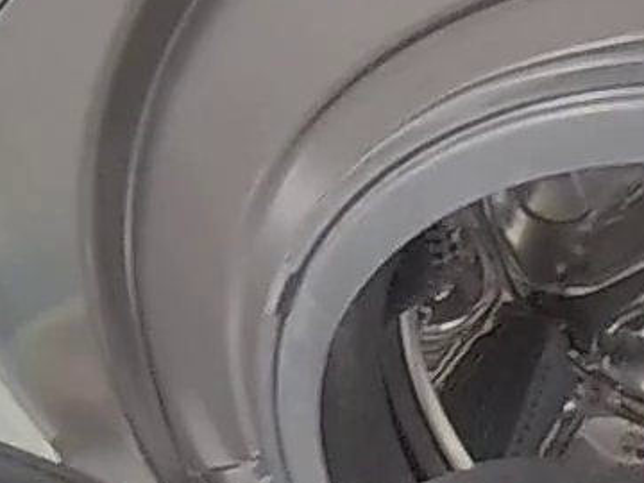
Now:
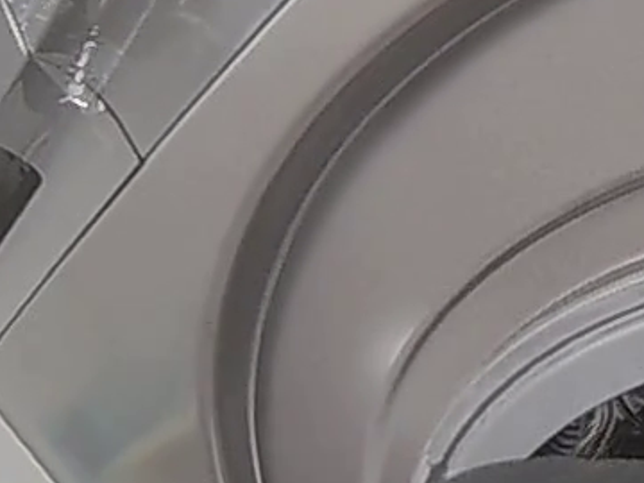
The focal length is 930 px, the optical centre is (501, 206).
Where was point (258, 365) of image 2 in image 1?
[139, 173]
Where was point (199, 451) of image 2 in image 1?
[74, 255]
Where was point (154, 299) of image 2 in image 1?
[44, 99]
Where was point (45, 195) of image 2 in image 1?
out of view
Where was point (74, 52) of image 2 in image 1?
out of view
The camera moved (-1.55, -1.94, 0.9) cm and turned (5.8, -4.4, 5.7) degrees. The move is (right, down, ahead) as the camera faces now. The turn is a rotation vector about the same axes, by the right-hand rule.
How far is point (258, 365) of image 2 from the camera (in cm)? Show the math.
Match in image 1: (139, 173)
Lens distortion: too large to triangulate
Depth by eye ~ 26.9 cm
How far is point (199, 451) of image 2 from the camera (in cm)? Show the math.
Match in image 1: (74, 255)
Lens distortion: too large to triangulate
Depth by eye ~ 29.5 cm
